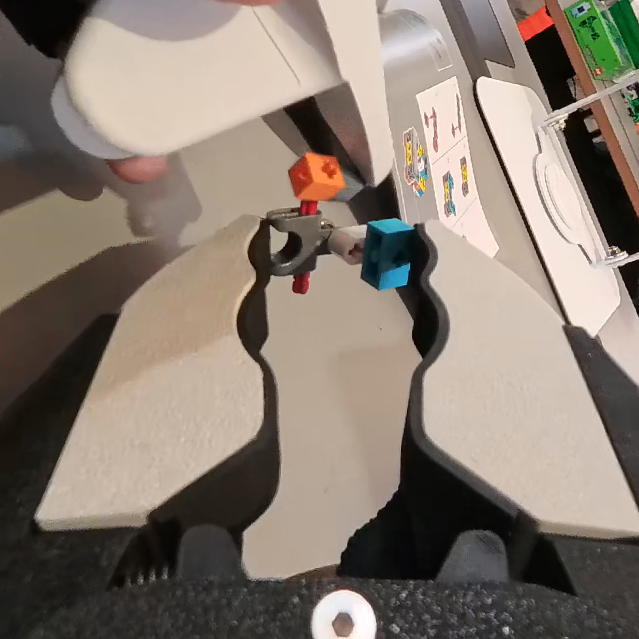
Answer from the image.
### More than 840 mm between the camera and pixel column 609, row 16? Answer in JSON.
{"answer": true}

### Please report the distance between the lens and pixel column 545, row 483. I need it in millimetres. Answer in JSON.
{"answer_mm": 70}

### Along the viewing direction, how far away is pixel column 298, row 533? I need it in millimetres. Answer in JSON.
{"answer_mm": 180}

